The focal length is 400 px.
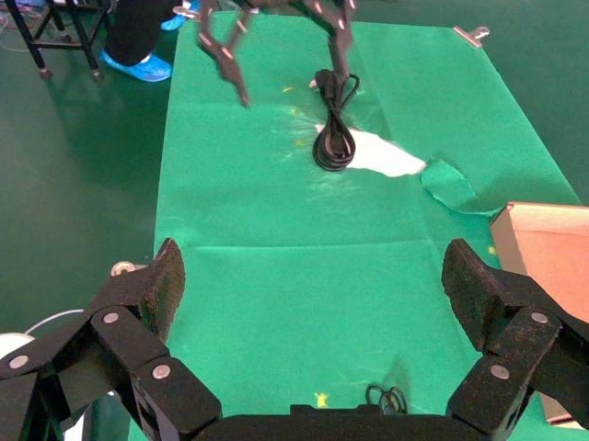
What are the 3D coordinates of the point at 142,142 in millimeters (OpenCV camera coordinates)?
(-479, -244, 1250)

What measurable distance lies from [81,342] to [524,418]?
1.393 ft

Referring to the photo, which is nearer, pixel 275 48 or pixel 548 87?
pixel 275 48

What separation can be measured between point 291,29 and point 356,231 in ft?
1.450

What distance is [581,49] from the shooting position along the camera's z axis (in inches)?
81.61

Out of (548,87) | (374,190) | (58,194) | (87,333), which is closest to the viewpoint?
(87,333)

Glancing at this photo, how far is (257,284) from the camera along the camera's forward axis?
434 millimetres

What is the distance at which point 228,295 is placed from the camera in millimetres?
423

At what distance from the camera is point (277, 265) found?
44.9 cm

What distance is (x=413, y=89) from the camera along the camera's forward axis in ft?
2.196

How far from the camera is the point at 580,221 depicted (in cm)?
50.2

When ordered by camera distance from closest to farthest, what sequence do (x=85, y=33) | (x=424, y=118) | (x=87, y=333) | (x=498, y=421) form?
(x=498, y=421) < (x=87, y=333) < (x=424, y=118) < (x=85, y=33)

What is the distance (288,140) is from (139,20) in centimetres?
105.5

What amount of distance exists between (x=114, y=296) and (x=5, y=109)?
59.15 inches

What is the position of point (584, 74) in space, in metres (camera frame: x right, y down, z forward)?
(1.389, -0.699, 1.944)

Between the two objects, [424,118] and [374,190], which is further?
[424,118]

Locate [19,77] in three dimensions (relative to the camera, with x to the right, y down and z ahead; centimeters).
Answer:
(-94.9, -49.4, 135.6)

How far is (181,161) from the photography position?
20.39 inches

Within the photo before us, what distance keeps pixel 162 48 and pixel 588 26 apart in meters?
2.261

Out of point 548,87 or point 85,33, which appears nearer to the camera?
point 85,33

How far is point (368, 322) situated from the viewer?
423 mm

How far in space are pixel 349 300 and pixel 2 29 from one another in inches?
69.36

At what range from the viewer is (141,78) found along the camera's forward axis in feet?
4.643
